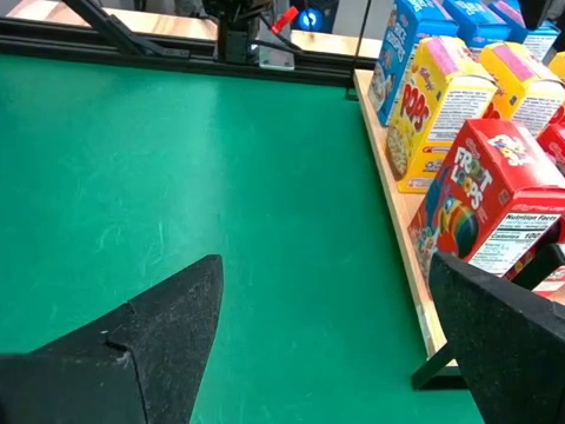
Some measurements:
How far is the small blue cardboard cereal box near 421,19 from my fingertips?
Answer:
32.7 centimeters
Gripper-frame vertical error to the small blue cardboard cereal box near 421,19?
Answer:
up by 9.6 centimeters
